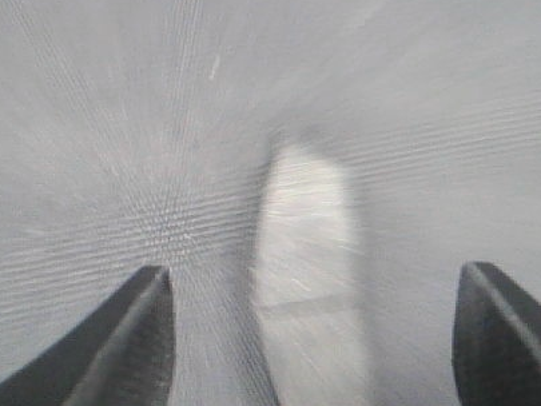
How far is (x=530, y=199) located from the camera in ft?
0.767

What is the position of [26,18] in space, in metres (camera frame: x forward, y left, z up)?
(0.239, 0.087, 0.066)

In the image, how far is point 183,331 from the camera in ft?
0.762

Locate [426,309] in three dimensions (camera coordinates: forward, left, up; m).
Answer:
(0.231, -0.055, -0.037)

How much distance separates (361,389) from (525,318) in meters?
0.138

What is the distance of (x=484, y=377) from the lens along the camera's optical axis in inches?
4.17

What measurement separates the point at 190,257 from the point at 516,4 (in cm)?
15.2

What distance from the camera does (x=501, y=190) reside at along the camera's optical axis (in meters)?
0.234

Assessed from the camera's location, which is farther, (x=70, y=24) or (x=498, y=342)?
(x=70, y=24)

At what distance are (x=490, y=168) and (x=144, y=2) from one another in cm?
14.0

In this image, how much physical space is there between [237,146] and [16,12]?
0.092 meters

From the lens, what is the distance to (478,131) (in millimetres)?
235

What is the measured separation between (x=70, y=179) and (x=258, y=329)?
8.3 cm

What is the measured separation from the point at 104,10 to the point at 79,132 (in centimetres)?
4.6

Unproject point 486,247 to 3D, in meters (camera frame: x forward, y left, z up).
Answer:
(0.233, -0.077, -0.016)

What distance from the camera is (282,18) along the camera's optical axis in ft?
0.783

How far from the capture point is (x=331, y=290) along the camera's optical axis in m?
0.226

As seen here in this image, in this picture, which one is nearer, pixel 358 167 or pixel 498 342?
pixel 498 342

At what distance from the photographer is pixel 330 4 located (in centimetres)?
23.9

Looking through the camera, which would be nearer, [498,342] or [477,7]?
[498,342]

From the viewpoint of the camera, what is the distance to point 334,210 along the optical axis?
0.754 feet
